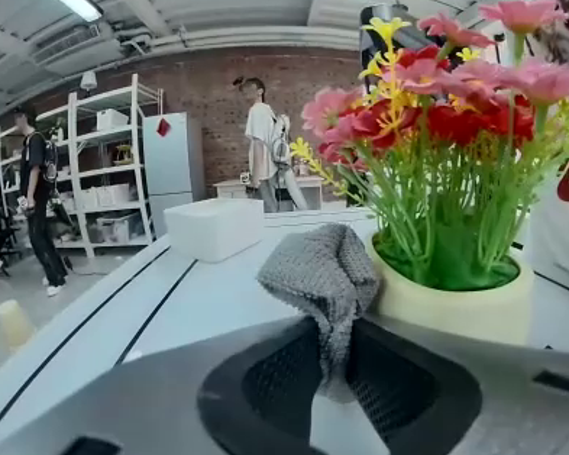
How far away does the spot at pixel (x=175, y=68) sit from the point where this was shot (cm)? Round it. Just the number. 255
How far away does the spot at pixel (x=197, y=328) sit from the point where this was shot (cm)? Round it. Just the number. 20
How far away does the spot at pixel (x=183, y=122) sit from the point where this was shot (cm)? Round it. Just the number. 222
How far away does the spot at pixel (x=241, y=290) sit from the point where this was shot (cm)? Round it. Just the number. 26
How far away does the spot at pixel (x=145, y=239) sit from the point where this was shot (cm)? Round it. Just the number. 260
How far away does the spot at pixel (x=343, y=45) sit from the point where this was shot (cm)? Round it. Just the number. 233
